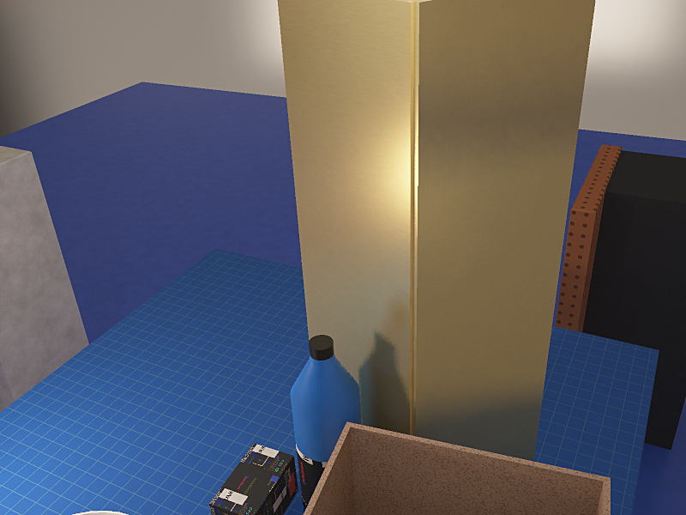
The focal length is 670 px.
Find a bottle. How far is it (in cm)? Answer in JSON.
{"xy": [321, 410], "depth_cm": 80.6}
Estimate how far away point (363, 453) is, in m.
0.819
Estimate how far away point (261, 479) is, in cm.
92.9
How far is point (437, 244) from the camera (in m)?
0.703
